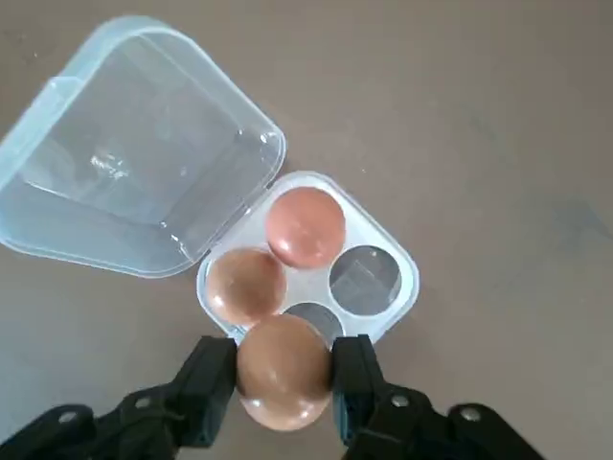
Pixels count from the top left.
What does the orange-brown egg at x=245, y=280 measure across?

4.3 centimetres

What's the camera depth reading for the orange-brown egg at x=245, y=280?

18.6 centimetres

